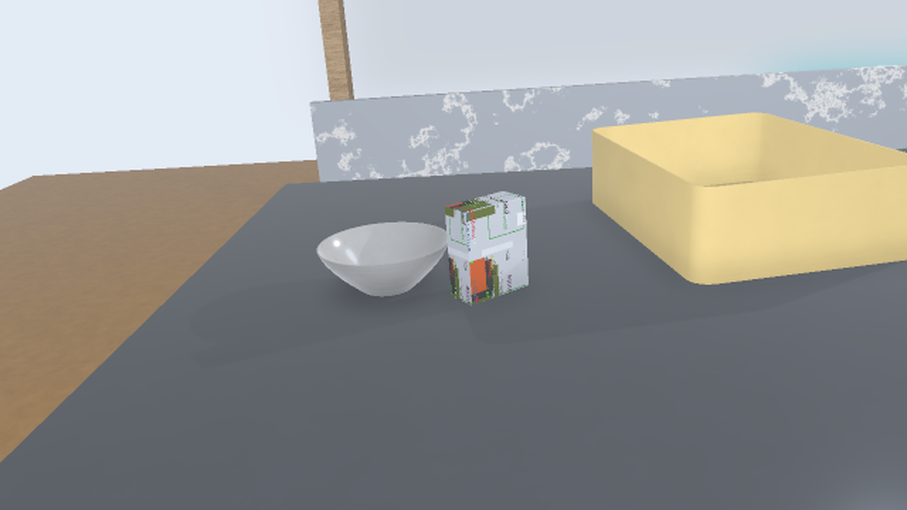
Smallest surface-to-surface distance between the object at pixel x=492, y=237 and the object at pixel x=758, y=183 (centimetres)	18.2
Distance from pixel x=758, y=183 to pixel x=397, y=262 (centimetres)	44.5
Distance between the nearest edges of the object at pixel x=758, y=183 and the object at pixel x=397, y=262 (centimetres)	26.8
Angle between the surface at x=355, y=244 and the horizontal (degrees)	54
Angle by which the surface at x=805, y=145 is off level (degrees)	90
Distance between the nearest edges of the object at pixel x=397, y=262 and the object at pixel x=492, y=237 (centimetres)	1.0
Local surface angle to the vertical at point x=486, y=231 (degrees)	0
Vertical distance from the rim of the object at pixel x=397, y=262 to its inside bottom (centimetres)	5.4
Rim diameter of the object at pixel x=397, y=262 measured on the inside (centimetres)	15.9
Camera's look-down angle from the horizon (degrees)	20
